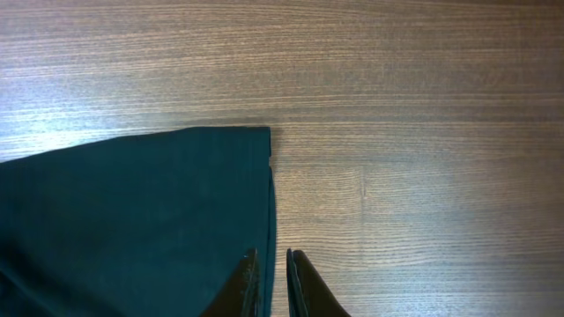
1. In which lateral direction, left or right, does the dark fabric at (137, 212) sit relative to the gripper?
left
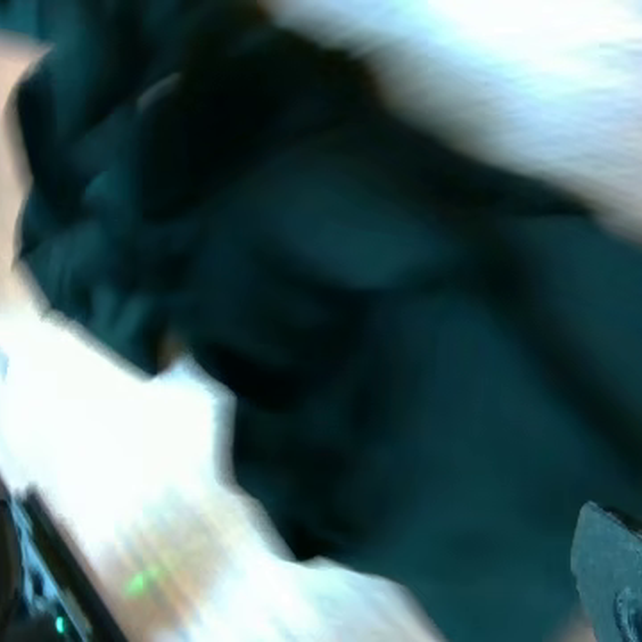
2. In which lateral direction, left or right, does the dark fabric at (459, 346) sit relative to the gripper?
right
